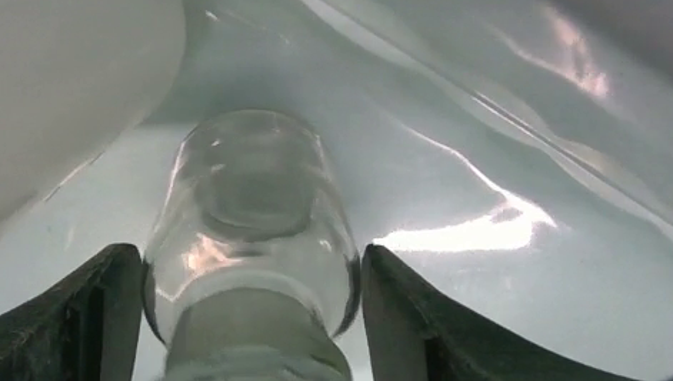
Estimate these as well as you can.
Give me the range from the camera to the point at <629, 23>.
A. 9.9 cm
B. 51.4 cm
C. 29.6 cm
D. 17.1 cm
D.
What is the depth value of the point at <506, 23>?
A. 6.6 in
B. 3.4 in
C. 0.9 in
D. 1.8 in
A.
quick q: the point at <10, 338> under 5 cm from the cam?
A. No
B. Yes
A.
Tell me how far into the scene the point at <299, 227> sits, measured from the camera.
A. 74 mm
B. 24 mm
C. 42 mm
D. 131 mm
D.
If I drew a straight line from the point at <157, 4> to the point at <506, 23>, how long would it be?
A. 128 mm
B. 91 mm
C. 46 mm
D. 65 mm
B.
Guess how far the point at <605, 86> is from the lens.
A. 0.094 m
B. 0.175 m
B.
